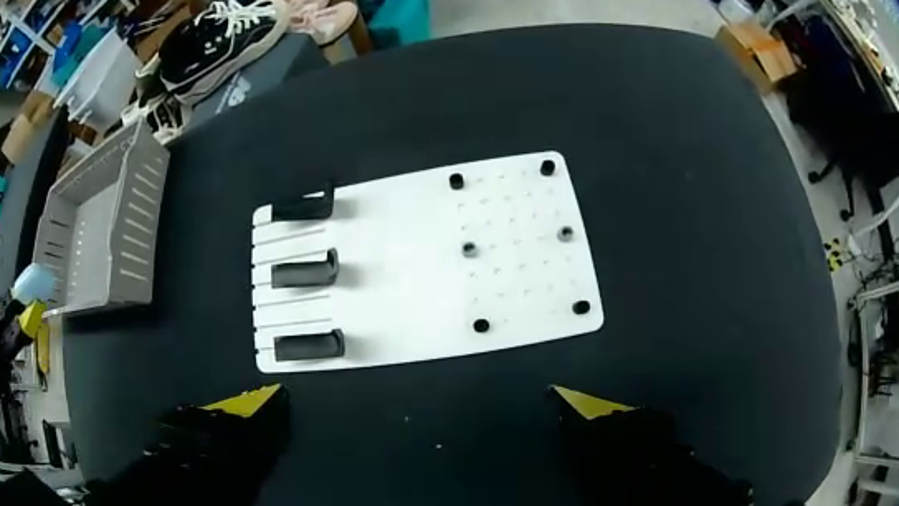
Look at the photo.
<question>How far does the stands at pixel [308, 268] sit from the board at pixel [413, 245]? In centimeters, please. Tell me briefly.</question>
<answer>Estimated: 8.8 cm.</answer>
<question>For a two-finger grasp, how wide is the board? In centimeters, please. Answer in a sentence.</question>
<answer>I'd estimate 15.9 cm.</answer>
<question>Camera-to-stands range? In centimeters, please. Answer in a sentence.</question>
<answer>It's roughly 27.1 cm from the lens.</answer>
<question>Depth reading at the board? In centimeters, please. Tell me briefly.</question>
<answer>Estimated at 28.6 cm.</answer>
